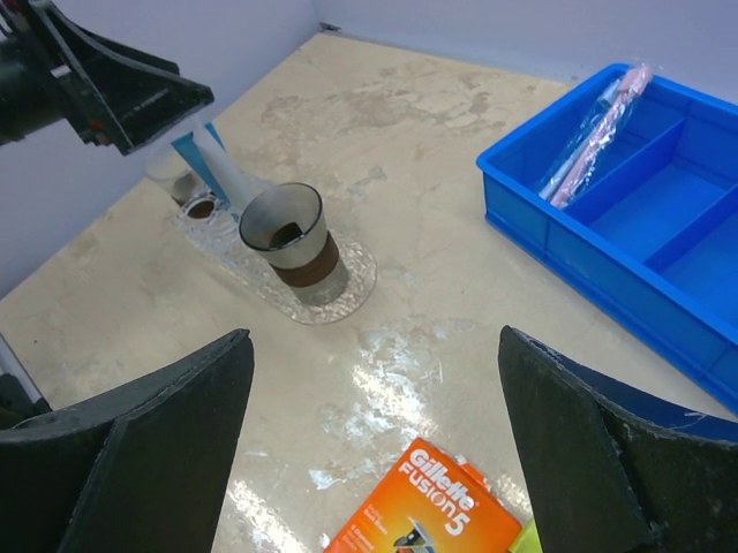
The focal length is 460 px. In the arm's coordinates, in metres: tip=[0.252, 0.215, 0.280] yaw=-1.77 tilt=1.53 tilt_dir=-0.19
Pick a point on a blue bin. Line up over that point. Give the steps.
Blue bin: at (644, 242)
Spot straight below the gripper: (457, 499)
Error right in the picture: about 0.200 m
Error up in the picture: about 0.220 m
Picture right, in the arm's axes = (cos(yaw), sin(yaw)) = (cos(-1.77), sin(-1.77)) = (-0.198, -0.980)
Picture up, in the arm's axes = (-sin(yaw), cos(yaw)) = (0.980, -0.198)
Move = error right * picture right + error up * picture up = 0.200 * (-0.198, -0.980) + 0.220 * (0.980, -0.198) = (0.176, -0.240) m
Target = tip + move = (0.252, 0.215) + (0.176, -0.240) = (0.428, -0.025) m
Distance to move = sqrt(0.176^2 + (-0.240)^2) = 0.298 m
Already lined up (within 0.02 m)? 0.298 >= 0.02, so no
